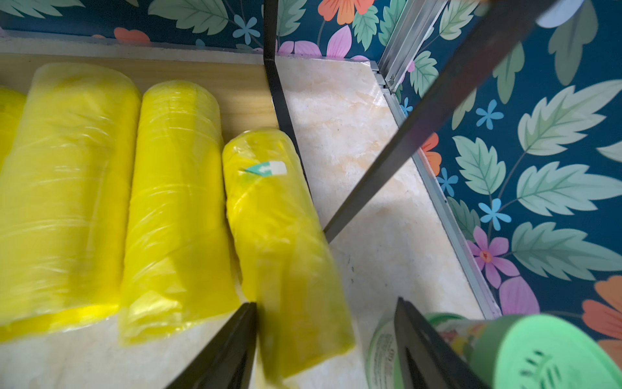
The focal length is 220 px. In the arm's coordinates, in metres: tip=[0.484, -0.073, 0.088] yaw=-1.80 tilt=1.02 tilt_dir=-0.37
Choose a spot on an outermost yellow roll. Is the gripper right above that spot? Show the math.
Outermost yellow roll: pixel (292, 281)
Where the gripper would land: (305, 321)
Offset right in the picture: about -0.019 m
Offset up in the picture: about 0.011 m
Picture right, in the arm's axes = (cos(yaw), sin(yaw)) = (cos(-1.80), sin(-1.80)) = (-0.227, -0.974)
Picture up, in the arm's axes = (-sin(yaw), cos(yaw)) = (0.974, -0.227)
Move = offset right * picture right + offset up * picture up = -0.019 * (-0.227, -0.974) + 0.011 * (0.974, -0.227) = (0.015, 0.016) m
New position = tip + move = (0.484, -0.073) + (0.015, 0.016) = (0.499, -0.057) m
Length of the move = sqrt(0.015^2 + 0.016^2) = 0.022 m
Lined up (within 0.02 m)? 0.022 >= 0.02, so no
